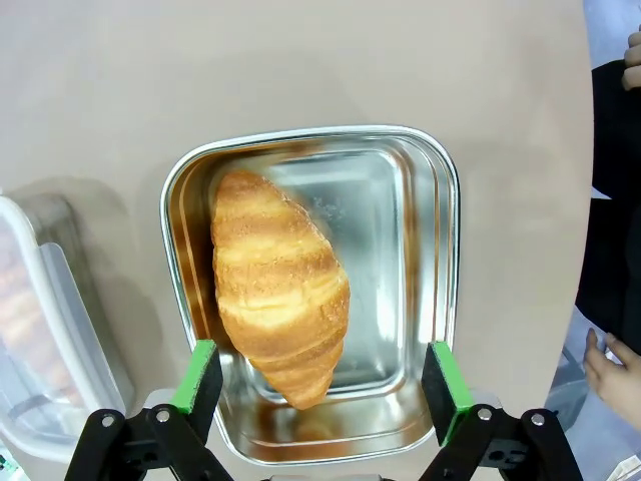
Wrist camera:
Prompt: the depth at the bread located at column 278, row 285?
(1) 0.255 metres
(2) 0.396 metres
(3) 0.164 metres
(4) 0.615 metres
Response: 3

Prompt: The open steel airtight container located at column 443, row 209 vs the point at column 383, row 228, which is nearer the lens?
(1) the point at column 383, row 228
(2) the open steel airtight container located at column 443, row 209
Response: 2

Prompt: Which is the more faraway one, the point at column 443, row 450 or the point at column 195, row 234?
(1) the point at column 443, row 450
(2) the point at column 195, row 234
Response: 2

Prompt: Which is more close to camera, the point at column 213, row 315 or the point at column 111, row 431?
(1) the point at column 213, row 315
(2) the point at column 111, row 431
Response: 2

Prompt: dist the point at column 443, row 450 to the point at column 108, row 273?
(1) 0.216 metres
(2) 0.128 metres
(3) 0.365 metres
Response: 1

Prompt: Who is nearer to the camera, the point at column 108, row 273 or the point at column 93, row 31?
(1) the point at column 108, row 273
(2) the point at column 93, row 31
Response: 2

